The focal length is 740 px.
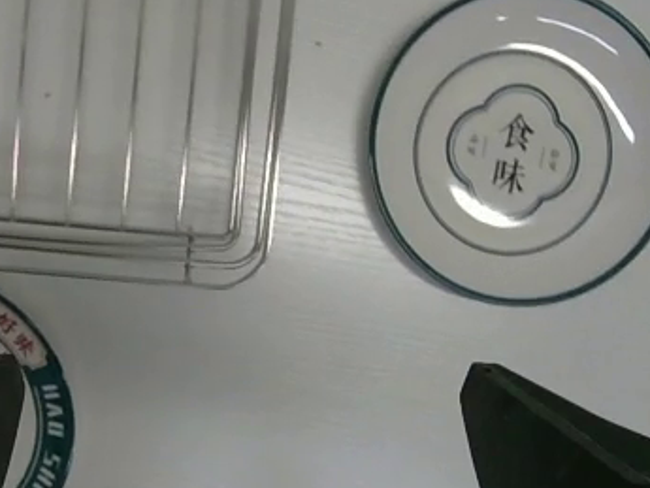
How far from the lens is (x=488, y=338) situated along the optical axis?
0.45m

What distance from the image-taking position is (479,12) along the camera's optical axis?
1.444 feet

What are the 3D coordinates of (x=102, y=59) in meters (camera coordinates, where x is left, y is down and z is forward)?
(0.124, -0.102, 0.404)

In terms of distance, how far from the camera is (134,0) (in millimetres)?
406

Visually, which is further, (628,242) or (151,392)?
(628,242)

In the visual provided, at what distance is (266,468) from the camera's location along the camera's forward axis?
434 millimetres

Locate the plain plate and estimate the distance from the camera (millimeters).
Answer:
[524,144], 449 millimeters

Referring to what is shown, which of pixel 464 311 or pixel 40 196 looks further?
pixel 464 311

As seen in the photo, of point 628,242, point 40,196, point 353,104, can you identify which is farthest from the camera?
point 628,242

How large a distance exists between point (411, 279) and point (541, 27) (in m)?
0.16

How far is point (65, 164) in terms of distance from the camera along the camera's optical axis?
403mm

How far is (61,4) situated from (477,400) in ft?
1.15

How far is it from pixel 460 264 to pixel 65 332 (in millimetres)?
233

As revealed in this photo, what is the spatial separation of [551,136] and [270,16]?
17.8cm

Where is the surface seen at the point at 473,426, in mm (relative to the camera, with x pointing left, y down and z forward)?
(-28, 35, 144)

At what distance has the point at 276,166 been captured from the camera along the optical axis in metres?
0.42

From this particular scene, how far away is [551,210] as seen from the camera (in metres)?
0.45

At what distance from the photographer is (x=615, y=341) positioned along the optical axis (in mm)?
465
